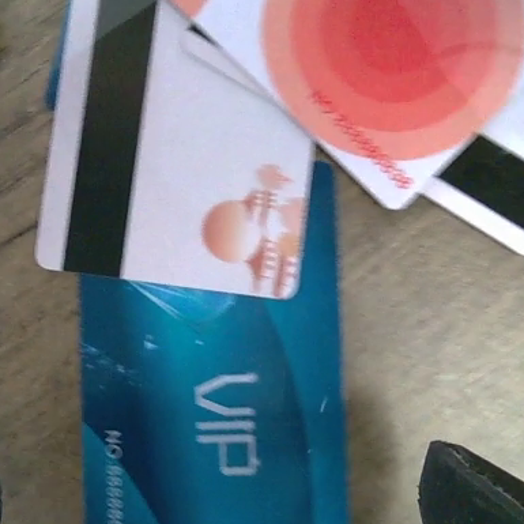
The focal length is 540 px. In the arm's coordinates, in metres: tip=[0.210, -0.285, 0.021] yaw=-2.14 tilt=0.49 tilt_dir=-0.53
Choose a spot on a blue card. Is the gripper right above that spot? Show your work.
Blue card: pixel (215, 419)
Where the gripper would land: (211, 458)
Gap right in the picture ~ 0.001 m
Gap up in the picture ~ 0.008 m
Picture right, in the arm's axes = (cos(yaw), sin(yaw)) = (cos(-2.14), sin(-2.14)) = (-0.539, -0.842)
Picture up, in the arm's axes = (-sin(yaw), cos(yaw)) = (0.842, -0.539)
Move = gap right * picture right + gap up * picture up = 0.001 * (-0.539, -0.842) + 0.008 * (0.842, -0.539) = (0.006, -0.005) m
Goal = tip + move = (0.210, -0.285) + (0.006, -0.005) = (0.216, -0.290) m
Length of the move = sqrt(0.006**2 + (-0.005)**2) = 0.008 m
Lined up (within 0.02 m)? 0.008 < 0.02, so yes
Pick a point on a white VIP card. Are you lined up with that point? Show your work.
White VIP card: pixel (178, 172)
Where the gripper would land: (211, 458)
Gap right in the picture ~ -0.006 m
Gap up in the picture ~ 0.059 m
Picture right, in the arm's axes = (cos(yaw), sin(yaw)) = (cos(-2.14), sin(-2.14)) = (-0.539, -0.842)
Picture up, in the arm's axes = (-sin(yaw), cos(yaw)) = (0.842, -0.539)
Move = gap right * picture right + gap up * picture up = -0.006 * (-0.539, -0.842) + 0.059 * (0.842, -0.539) = (0.053, -0.027) m
Goal = tip + move = (0.210, -0.285) + (0.053, -0.027) = (0.263, -0.312) m
Length of the move = sqrt(0.053**2 + (-0.027)**2) = 0.059 m
Lined up (within 0.02 m)? 0.059 >= 0.02, so no
